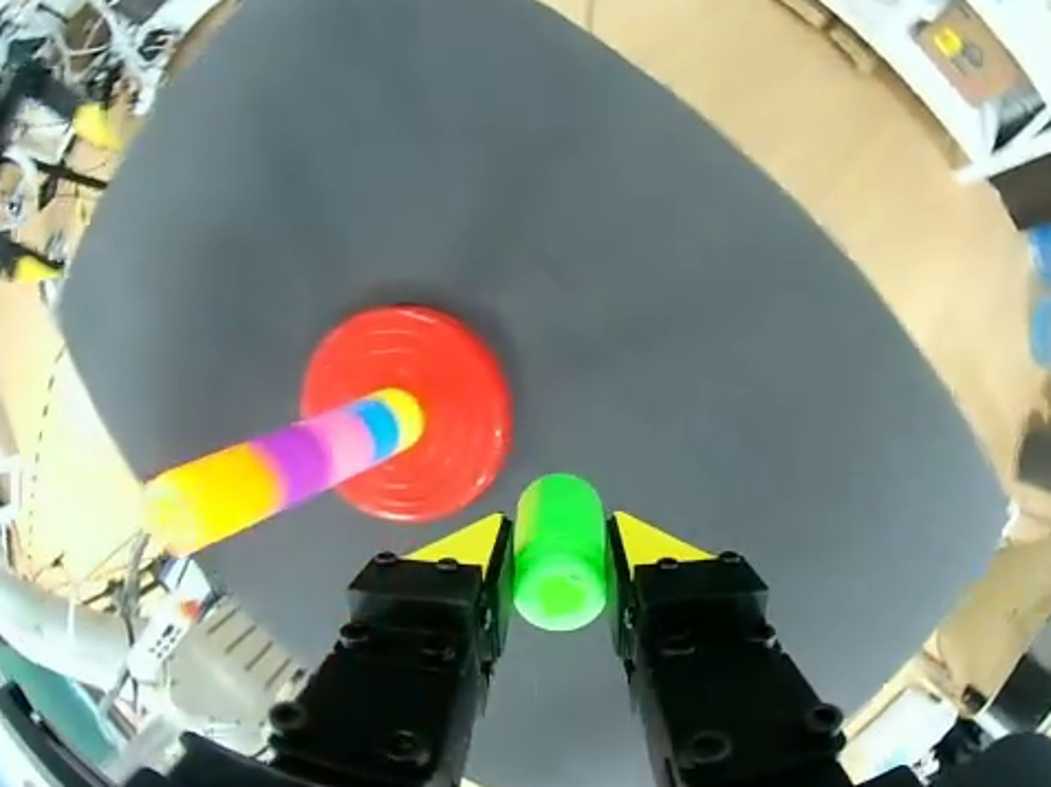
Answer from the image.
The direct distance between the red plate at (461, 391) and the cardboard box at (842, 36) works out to sixty inches.
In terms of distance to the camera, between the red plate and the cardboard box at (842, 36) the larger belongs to the cardboard box.
